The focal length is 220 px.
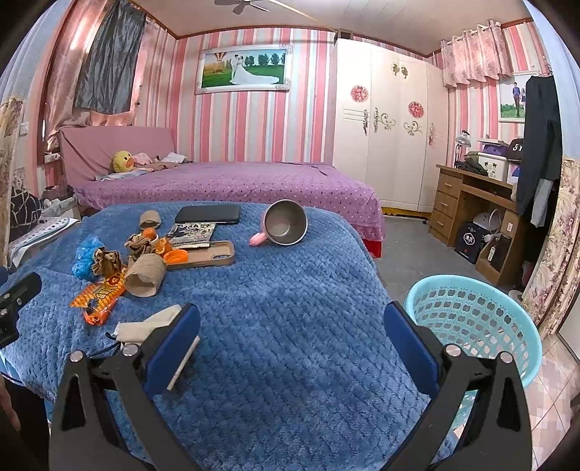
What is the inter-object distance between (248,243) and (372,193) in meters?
0.936

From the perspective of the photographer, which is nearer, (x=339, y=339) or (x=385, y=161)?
(x=339, y=339)

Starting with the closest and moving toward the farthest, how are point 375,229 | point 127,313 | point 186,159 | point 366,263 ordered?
point 127,313 → point 366,263 → point 375,229 → point 186,159

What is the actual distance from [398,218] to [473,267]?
47.52 inches

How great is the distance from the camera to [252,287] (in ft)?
0.924

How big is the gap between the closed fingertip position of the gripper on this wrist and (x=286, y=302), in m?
0.129

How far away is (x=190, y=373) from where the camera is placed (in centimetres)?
15.6

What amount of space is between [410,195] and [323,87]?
1.861 m

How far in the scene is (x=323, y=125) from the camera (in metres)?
2.756

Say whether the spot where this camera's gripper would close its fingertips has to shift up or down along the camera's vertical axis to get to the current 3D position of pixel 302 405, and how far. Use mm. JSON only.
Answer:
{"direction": "down", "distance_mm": 97}

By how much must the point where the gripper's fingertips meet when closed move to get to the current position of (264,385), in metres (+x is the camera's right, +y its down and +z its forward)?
(-0.023, 0.087, 0.028)

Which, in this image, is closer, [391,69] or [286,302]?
[286,302]

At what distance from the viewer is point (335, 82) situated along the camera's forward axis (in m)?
2.093

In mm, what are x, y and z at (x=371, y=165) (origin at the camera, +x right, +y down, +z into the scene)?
(934, -841, 2364)

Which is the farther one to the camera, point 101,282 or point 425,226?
point 425,226

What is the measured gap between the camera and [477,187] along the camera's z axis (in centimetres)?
141.9

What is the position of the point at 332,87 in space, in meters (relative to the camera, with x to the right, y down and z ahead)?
(0.522, -1.854, 2.275)

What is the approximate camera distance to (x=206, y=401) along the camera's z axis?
0.438ft

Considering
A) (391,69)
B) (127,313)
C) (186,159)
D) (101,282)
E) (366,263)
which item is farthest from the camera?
(186,159)

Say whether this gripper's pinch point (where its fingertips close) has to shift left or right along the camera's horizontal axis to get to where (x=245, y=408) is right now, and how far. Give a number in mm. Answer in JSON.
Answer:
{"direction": "left", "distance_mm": 37}

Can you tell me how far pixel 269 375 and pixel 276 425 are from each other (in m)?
0.049

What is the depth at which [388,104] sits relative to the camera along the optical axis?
2087 millimetres

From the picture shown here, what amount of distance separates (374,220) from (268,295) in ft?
3.234

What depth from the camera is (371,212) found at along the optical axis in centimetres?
111.0

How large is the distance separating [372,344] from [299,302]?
0.319 feet

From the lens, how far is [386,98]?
2.061 m

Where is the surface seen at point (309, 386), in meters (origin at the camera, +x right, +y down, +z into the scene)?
(0.016, 0.125, 0.158)
